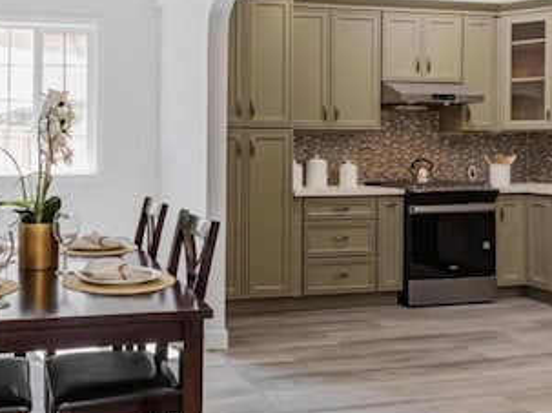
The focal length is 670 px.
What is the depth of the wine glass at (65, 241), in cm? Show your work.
Endpoints: (67, 211), (64, 273)
Actual span ≈ 21.9 cm
Span in pixels = √((67 - 64)² + (273 - 211)²) = 62 px
Distance from the camera = focal length × actual span / span in pixels = 670 × 21.9 / 62 = 236.7 cm
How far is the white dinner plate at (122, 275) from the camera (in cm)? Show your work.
Endpoints: (77, 278), (160, 273)
Actual span ≈ 27.0 cm
Span in pixels = √((160 - 77)² + (278 - 273)²) = 83 px
Distance from the camera = focal length × actual span / span in pixels = 670 × 27.0 / 83 = 218.0 cm
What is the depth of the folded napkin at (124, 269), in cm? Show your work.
Endpoints: (79, 272), (159, 272)
Actual span ≈ 26.4 cm
Span in pixels = 159 - 79 = 80 px
Distance from the camera = focal length × actual span / span in pixels = 670 × 26.4 / 80 = 221.1 cm
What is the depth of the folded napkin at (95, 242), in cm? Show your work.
Endpoints: (68, 245), (130, 245)
Actual span ≈ 27.4 cm
Span in pixels = 130 - 68 = 62 px
Distance from the camera = focal length × actual span / span in pixels = 670 × 27.4 / 62 = 296.1 cm
